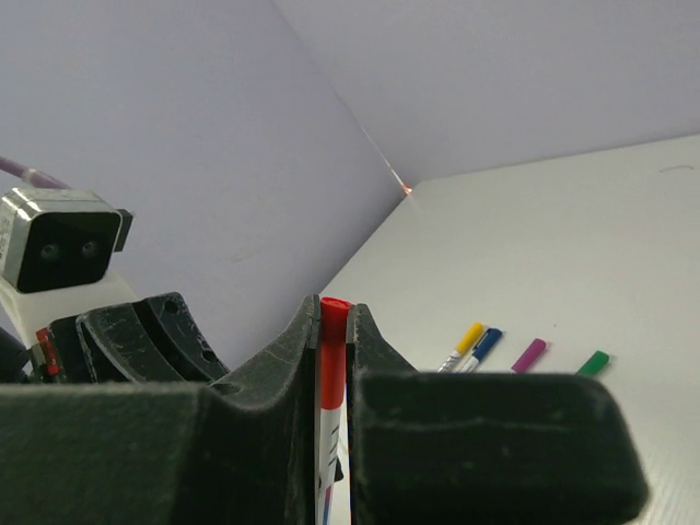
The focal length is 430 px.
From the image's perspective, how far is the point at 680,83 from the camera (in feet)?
1.621

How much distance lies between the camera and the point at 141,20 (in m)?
0.671

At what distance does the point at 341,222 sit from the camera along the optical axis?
0.893 metres

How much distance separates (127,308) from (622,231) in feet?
1.602

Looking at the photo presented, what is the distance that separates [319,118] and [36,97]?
1.506ft

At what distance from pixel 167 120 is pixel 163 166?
76 millimetres

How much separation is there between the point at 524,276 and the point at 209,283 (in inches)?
20.21

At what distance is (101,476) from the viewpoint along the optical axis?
3.0cm

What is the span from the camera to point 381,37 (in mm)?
710

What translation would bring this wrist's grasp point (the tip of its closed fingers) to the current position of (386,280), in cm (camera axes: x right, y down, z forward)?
(4.9, 1.8, 55.3)

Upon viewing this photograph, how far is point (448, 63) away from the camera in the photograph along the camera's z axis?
0.668 m

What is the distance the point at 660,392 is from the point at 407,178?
0.697 metres

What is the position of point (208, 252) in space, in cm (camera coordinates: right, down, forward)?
(-25.9, -1.3, 74.3)

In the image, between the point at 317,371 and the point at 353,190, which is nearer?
the point at 317,371

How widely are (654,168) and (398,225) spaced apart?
1.389ft

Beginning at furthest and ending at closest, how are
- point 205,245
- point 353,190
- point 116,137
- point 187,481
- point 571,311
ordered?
1. point 353,190
2. point 205,245
3. point 116,137
4. point 571,311
5. point 187,481

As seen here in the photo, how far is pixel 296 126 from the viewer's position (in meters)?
0.828

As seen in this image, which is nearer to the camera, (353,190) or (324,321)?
(324,321)

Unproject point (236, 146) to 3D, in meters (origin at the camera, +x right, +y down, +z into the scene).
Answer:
(-0.216, -0.202, 0.764)

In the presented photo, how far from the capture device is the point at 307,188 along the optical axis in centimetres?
84.7

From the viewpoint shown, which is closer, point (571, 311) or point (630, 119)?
point (571, 311)

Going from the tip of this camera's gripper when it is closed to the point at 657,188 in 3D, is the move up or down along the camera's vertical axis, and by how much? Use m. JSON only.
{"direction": "up", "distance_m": 0.098}

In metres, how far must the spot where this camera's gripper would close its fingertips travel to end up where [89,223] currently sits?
0.134

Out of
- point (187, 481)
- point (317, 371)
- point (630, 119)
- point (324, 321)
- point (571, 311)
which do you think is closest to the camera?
point (187, 481)

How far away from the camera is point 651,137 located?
22.00 inches

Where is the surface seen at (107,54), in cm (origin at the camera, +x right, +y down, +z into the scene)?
(-38.1, -31.2, 64.6)

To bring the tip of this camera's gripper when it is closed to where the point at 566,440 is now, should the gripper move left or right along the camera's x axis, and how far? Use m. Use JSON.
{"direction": "right", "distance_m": 0.018}
